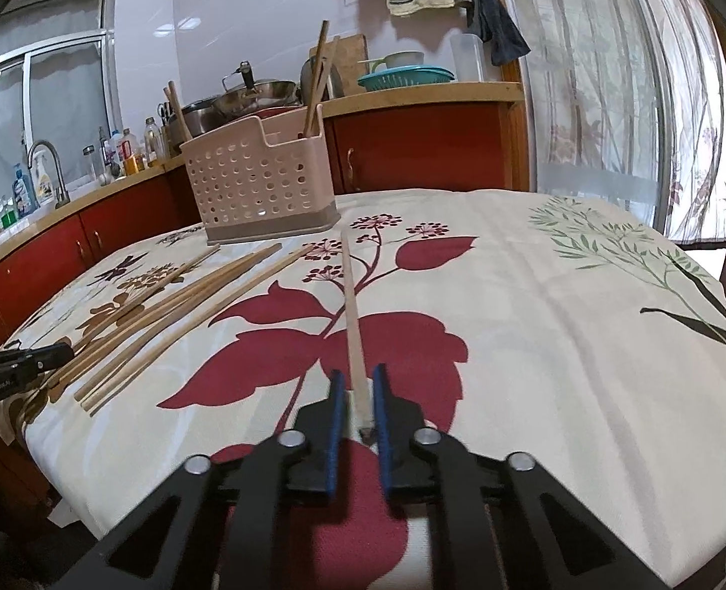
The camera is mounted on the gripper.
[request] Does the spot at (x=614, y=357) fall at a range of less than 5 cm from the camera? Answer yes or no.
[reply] No
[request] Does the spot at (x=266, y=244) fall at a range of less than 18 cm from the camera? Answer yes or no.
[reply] No
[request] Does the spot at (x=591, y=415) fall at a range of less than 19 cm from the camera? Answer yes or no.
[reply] Yes
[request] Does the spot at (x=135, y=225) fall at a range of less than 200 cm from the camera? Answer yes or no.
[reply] Yes
